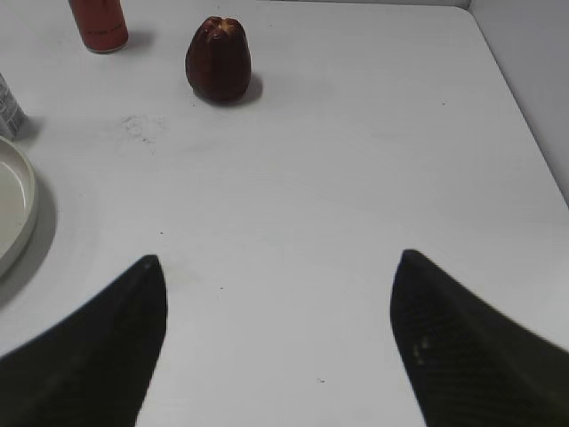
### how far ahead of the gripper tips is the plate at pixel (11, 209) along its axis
About 23.8 cm.

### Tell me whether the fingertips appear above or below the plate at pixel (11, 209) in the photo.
Below.

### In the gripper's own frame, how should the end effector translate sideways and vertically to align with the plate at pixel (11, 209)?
Left 22.3 cm and down 8.8 cm.

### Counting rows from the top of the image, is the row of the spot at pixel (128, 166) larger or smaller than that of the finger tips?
Smaller.

